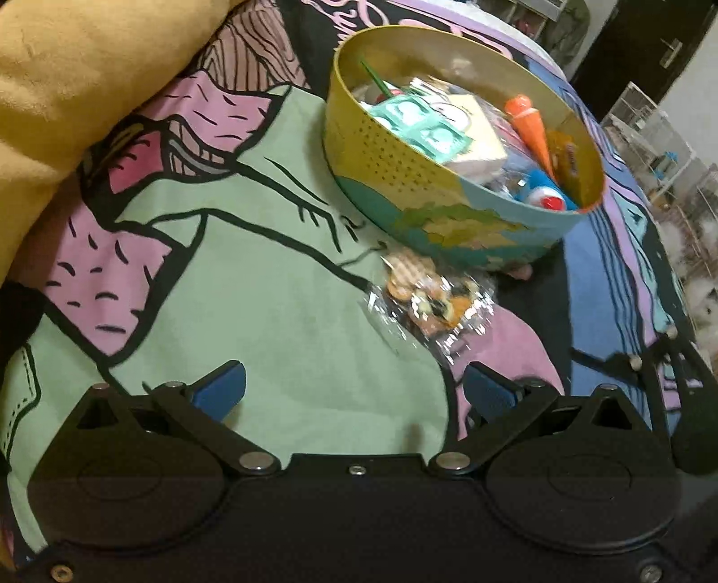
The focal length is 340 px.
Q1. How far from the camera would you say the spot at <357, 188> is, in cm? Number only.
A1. 24.1

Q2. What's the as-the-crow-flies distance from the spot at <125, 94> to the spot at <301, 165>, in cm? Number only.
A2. 15.9

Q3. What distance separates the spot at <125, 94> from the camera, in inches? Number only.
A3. 6.9

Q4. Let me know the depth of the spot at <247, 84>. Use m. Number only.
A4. 0.279

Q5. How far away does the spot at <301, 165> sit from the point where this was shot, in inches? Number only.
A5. 9.9

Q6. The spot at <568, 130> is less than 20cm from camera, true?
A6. No

